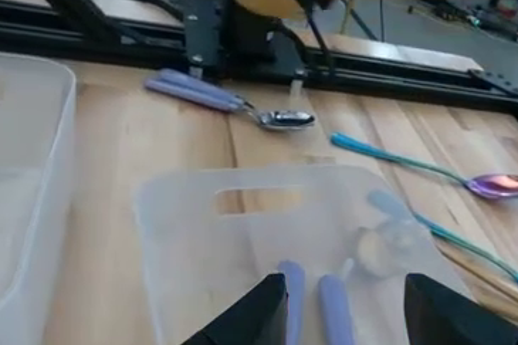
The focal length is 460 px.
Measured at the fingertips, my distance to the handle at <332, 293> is 7.8 inches.
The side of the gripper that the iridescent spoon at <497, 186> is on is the right.
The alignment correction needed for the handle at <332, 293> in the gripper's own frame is 0.2 inches to the right and 4.0 inches down.
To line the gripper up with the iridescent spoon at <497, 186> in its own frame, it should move 6.7 inches to the right and 3.1 inches down.
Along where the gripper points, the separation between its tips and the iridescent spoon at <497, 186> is 13.1 inches.
